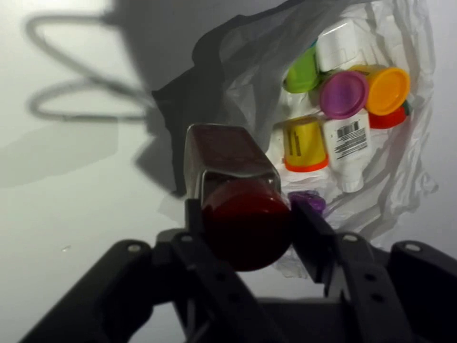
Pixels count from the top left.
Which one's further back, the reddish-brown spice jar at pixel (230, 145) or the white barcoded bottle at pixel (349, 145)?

The white barcoded bottle is the farther one.

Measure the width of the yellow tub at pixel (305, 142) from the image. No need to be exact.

Close to 2 inches.

